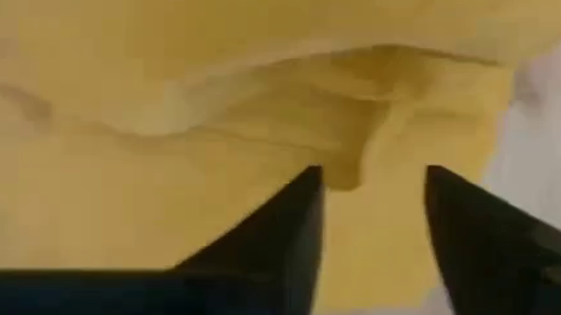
Prompt: Looking through the wrist camera, do I go up or down to face the cloth @ 202,31 head-on? Tell me briefly.
Response: Shift up, then it points at the cloth @ 202,31.

Prompt: Along the gripper's forward direction, how far do the fingertips have left to the cloth @ 202,31? Round it. Tell me briefly.
Response: About 5 cm.

Prompt: Looking at the image, how far left or right of the fingertips is the cloth @ 202,31? Round it. Tell me briefly.
Response: Around 6 cm to the left.

